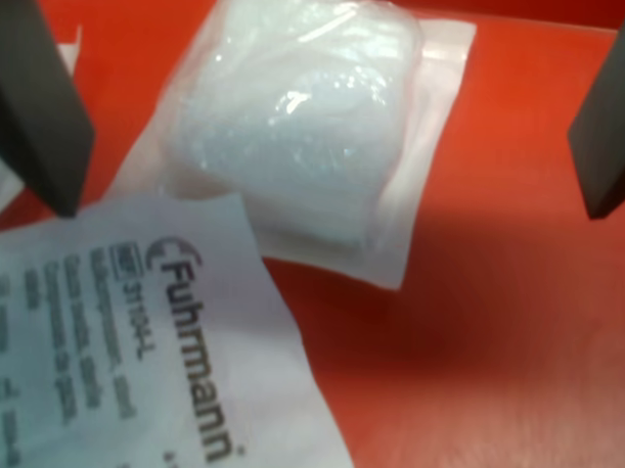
- Give the pixel coordinates of the flat printed packet.
- (x=119, y=332)
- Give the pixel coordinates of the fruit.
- Not visible
- Point to a puffy white bandage, then give the depth in cm.
- (x=304, y=119), 13 cm
